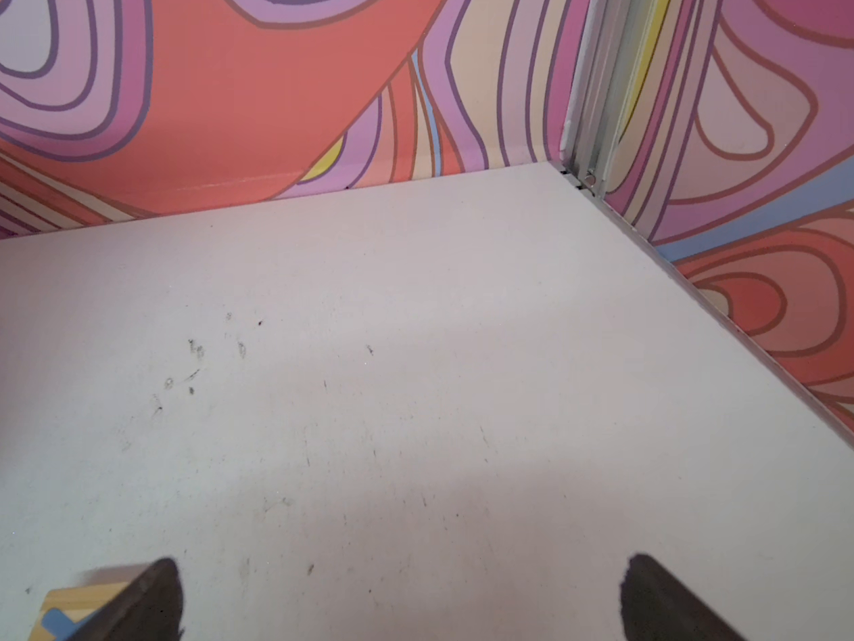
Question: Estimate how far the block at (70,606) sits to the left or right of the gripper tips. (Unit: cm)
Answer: Maybe 12.1 cm left.

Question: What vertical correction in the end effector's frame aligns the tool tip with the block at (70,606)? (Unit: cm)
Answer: Move 6.7 cm down.

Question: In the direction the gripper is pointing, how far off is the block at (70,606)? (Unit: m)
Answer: That'd be 0.038 m.

